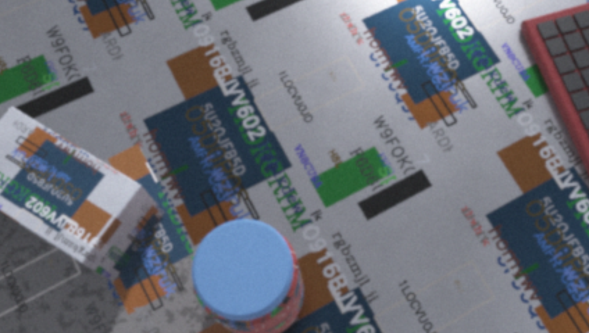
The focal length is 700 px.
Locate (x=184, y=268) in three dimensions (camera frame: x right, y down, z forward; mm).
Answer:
(-87, 82, 580)

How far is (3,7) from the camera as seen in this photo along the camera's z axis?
672 mm

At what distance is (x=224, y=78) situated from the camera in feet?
2.089

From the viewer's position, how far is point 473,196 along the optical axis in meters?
0.587

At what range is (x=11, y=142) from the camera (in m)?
0.543

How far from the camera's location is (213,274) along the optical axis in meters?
0.463

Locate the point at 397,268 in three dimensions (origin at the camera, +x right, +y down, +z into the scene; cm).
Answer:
(8.5, 8.4, 57.1)

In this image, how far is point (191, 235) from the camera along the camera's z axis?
0.590m

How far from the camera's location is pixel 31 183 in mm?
531

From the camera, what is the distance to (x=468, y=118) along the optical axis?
2.004 ft

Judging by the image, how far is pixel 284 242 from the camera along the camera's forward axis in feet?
1.535
